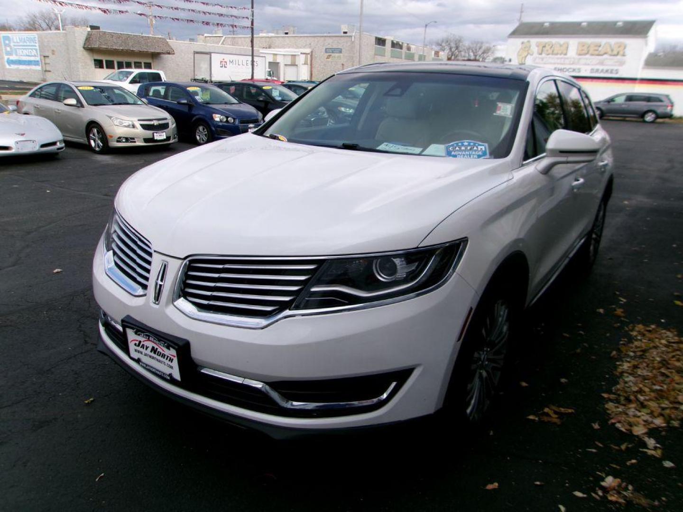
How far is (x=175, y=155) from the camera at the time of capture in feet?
10.6

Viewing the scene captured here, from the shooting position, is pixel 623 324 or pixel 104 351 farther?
pixel 623 324

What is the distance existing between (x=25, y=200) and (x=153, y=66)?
146 ft

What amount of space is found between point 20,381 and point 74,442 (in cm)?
74

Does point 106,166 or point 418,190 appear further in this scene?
point 106,166

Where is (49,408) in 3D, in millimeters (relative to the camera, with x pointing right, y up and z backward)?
(-1553, -810, -2832)

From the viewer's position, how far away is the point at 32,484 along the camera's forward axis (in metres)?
2.32

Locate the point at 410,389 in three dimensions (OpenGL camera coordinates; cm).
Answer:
(27, -52, -205)

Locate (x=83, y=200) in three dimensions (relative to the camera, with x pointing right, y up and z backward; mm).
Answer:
(-3618, 774, -7469)

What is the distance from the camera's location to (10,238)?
5.68m

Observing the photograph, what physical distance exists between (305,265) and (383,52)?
67930mm

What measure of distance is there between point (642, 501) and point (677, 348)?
6.00ft

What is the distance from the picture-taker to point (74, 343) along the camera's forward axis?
11.5 ft

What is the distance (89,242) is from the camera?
5.59 m

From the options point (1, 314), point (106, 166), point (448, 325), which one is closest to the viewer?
point (448, 325)

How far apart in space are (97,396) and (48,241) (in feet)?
10.9

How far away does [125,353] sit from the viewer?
2.45 m

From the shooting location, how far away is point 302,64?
61.6 m

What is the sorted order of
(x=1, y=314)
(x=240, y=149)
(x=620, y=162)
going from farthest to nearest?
(x=620, y=162), (x=1, y=314), (x=240, y=149)

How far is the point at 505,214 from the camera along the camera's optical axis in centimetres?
254

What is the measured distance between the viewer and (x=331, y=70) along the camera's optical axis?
6244 cm

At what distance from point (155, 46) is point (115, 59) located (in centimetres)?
343

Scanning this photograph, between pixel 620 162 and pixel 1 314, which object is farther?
pixel 620 162
